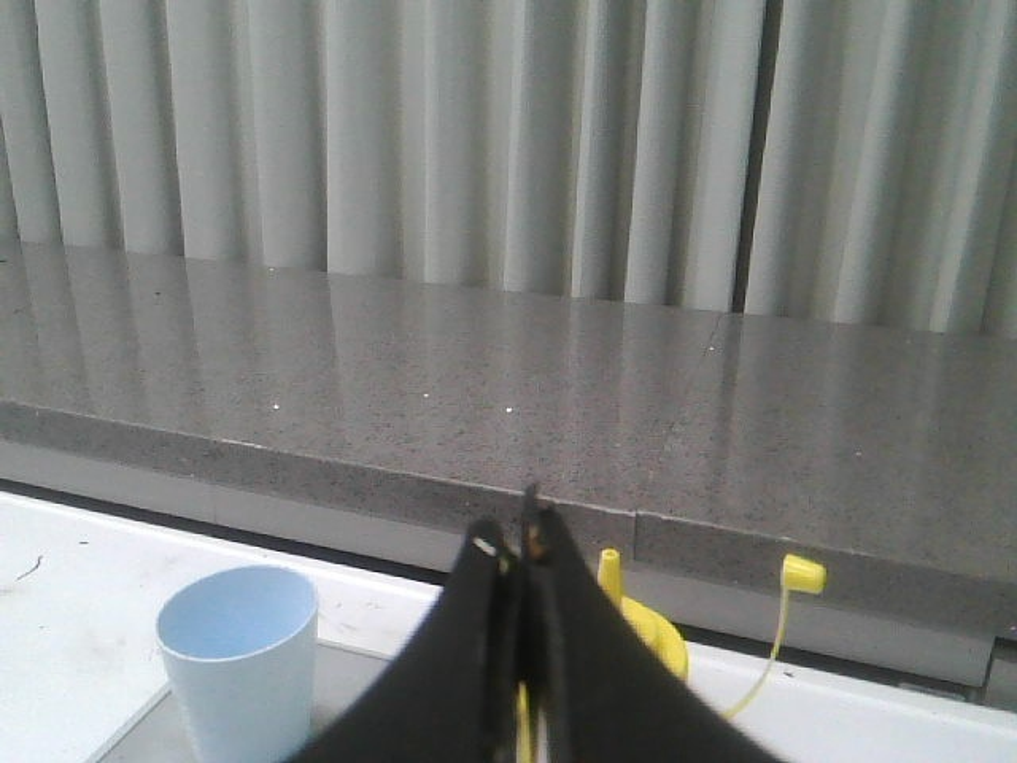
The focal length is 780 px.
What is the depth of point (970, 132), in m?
0.93
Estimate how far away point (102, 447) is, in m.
0.69
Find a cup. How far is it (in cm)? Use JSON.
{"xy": [239, 631], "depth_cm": 40.8}
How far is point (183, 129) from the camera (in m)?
1.27
